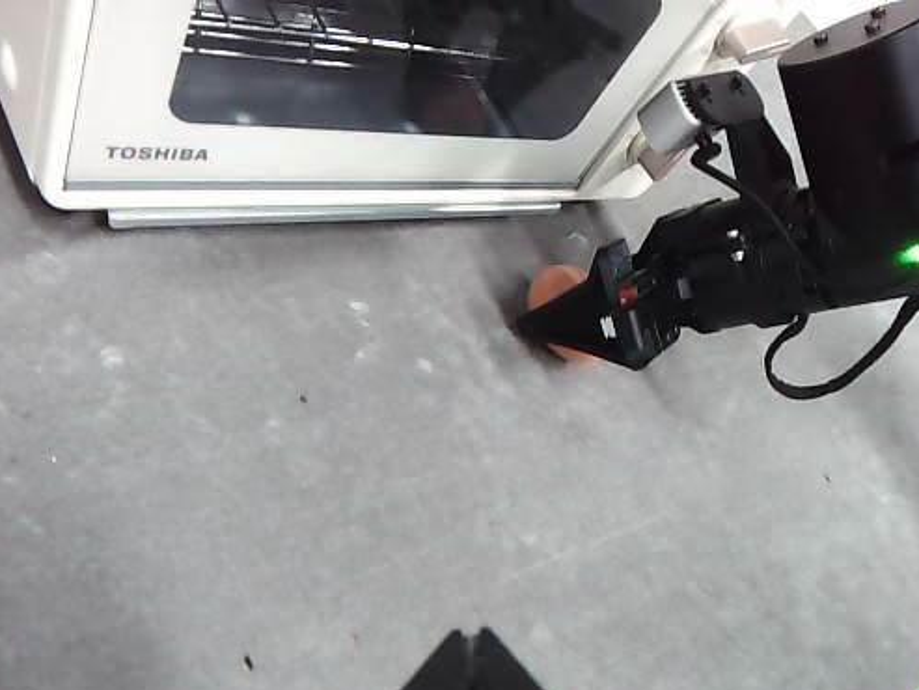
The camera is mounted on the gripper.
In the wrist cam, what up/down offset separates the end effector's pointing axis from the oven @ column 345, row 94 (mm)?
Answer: 86 millimetres up.
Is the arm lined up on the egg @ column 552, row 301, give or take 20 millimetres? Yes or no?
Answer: No.
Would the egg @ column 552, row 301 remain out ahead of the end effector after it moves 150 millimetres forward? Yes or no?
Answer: Yes.
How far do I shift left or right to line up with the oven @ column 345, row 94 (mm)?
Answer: That's 55 millimetres to the left.
